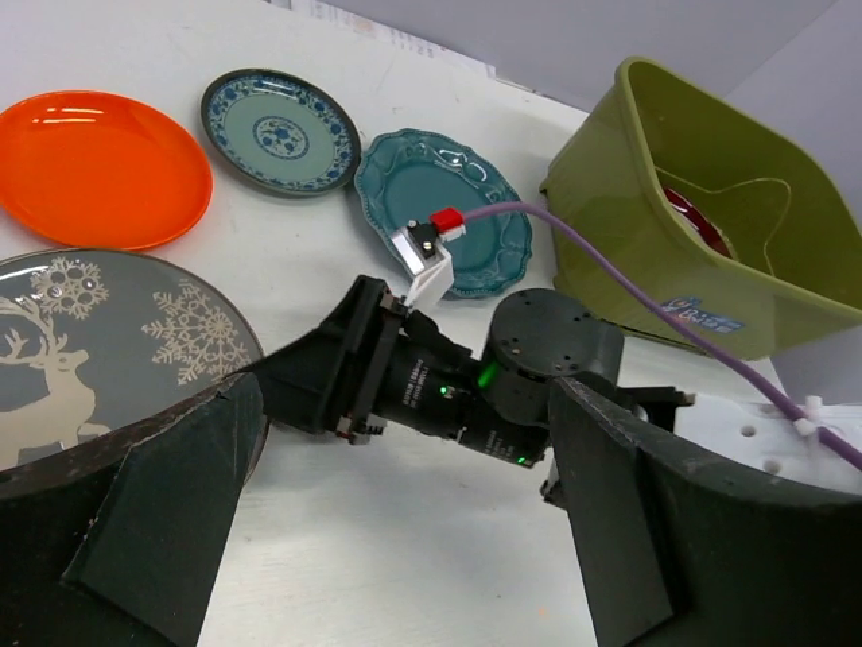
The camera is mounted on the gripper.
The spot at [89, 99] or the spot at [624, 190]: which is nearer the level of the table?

It's the spot at [89, 99].

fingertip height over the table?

The tips are 25.7 cm up.

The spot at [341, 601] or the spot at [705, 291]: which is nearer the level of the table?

It's the spot at [341, 601].

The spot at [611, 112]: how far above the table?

Its height is 14.1 cm.

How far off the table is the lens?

It's 38.4 cm up.

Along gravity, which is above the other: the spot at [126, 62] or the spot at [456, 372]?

The spot at [456, 372] is higher.

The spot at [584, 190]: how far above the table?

It's 8.0 cm up.

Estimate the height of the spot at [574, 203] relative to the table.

Its height is 5.9 cm.

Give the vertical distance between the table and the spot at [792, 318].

It's 12.7 cm up.

